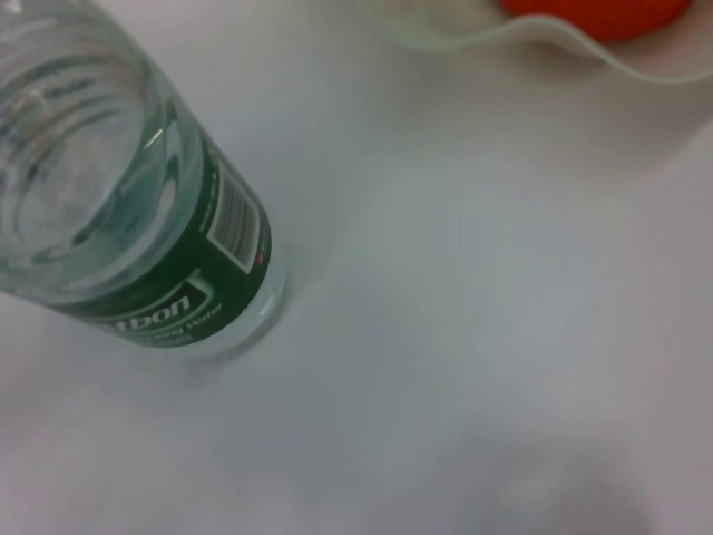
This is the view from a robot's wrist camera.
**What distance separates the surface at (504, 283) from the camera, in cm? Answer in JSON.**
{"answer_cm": 21.5}

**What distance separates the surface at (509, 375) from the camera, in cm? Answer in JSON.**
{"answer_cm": 20.6}

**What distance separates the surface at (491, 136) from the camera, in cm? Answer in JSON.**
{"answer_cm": 23.1}

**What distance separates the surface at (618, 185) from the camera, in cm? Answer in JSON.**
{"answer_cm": 21.9}

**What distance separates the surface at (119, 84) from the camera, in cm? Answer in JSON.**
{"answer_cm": 12.7}

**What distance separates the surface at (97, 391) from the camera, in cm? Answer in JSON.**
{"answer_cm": 22.4}

